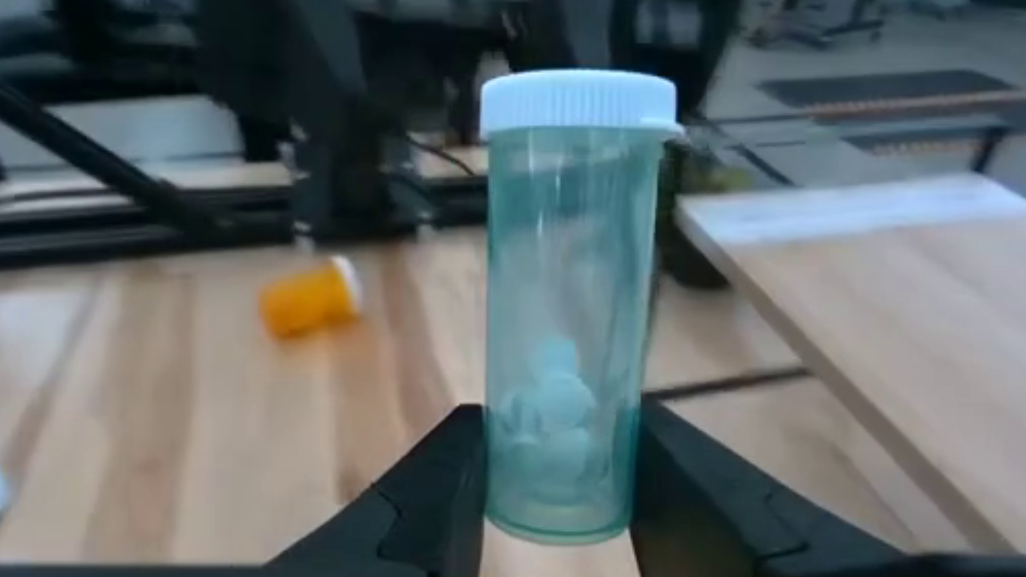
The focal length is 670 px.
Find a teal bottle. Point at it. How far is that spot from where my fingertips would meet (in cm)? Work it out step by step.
Where the fingertips would meet: pixel (549, 433), depth ~ 10.9 cm
Teal bottle: pixel (569, 316), depth ~ 9.4 cm
Ahead = object depth - fingertip depth = 9.4 - 10.9 = -1.5 cm
Right of the fingertips ~ 0.1 cm
Down from the fingertips ~ -1.9 cm
Straight-line distance = sqrt(ahead**2 + right**2 + down**2) = sqrt((-1.5)**2 + 0.1**2 + (-1.9)**2) = 2.4 cm
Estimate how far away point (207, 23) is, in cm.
16.2
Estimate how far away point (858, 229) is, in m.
0.333
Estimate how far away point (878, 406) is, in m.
0.234
